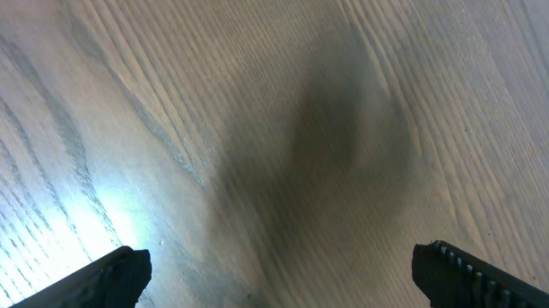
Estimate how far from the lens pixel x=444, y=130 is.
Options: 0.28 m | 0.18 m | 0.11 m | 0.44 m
0.28 m
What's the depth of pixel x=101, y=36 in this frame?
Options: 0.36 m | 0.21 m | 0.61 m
0.21 m
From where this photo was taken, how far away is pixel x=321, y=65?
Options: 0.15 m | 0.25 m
0.25 m
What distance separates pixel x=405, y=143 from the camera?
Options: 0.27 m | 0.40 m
0.27 m
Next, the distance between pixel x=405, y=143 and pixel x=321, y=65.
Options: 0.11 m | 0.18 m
0.11 m
